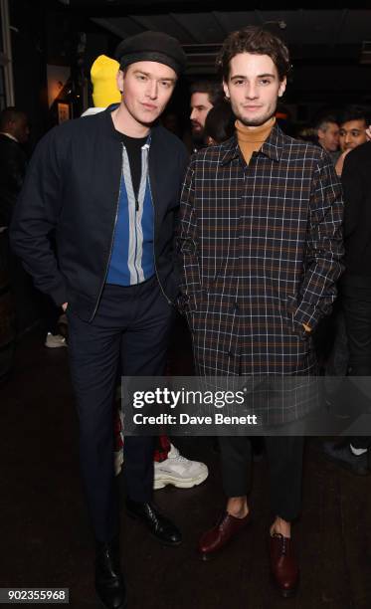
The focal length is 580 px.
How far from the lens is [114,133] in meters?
1.98

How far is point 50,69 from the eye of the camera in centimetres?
705

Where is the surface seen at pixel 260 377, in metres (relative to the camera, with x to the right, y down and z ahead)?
(0.27, 0.26, 2.11)

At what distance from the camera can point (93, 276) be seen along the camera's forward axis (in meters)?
2.01

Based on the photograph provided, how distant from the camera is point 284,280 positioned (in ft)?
6.56

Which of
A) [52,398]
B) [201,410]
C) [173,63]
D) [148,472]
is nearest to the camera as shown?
[173,63]

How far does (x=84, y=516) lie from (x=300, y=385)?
115cm

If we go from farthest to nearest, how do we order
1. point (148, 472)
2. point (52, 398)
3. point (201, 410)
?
1. point (52, 398)
2. point (201, 410)
3. point (148, 472)

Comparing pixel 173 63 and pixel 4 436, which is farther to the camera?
pixel 4 436

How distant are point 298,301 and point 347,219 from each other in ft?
2.85

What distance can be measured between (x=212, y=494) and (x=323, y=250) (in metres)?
1.36

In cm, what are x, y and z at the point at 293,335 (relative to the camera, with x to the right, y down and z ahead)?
(38, 11, 204)

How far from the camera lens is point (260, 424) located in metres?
2.22

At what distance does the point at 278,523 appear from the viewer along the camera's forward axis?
2258 mm

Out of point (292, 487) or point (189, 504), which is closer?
point (292, 487)

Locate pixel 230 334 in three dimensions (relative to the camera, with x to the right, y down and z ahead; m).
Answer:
(0.16, 0.11, 2.07)

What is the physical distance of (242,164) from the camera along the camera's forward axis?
6.57 feet

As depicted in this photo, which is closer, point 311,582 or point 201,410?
point 311,582

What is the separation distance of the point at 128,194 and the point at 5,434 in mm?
1892

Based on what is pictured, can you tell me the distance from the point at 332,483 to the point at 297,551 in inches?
23.2

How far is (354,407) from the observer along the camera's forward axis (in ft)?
11.2

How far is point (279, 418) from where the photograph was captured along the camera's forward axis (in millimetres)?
2154

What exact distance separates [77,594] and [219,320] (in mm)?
1109
